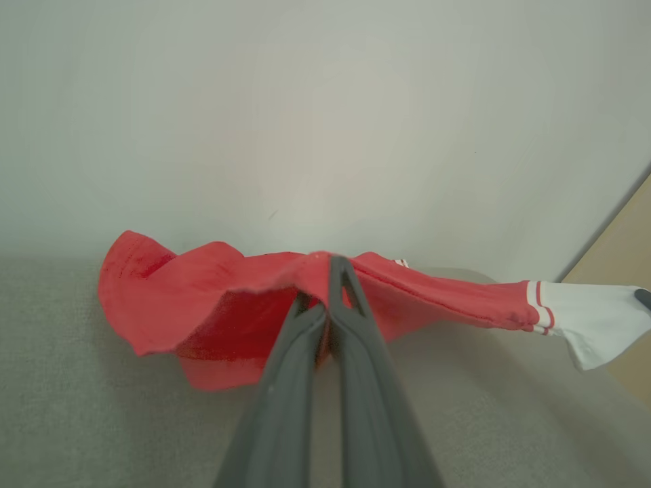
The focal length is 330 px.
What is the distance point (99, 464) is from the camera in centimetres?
17.2

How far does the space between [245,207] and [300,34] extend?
0.779ft

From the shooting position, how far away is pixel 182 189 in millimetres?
439

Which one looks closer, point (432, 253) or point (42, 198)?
point (42, 198)

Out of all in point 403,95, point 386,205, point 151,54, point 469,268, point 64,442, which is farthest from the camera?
point 469,268

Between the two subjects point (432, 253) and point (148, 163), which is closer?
point (148, 163)

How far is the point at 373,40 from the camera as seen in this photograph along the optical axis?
1.515 feet

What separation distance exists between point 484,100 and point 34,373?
71.7cm

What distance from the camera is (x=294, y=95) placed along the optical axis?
449 millimetres

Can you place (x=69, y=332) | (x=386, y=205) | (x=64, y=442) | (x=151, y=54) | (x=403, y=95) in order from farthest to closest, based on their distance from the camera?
(x=386, y=205)
(x=403, y=95)
(x=151, y=54)
(x=69, y=332)
(x=64, y=442)

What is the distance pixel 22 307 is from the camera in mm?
246

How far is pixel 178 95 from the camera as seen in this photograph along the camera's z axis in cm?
38.4

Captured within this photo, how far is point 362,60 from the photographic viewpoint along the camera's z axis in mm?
469

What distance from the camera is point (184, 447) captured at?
19.7 cm

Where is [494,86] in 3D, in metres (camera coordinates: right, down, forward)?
(0.305, -0.285, 0.603)

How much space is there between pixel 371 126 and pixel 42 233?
47.0 cm

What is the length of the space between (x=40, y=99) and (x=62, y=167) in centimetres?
7.1

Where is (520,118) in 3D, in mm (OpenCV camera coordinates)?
(397, -256, 676)

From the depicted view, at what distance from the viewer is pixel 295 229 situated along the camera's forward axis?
562 mm

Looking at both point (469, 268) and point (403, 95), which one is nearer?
point (403, 95)

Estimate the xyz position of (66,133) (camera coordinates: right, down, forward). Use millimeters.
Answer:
(-278, -120, 350)

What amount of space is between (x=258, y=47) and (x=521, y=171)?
657mm

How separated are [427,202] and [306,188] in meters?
0.283
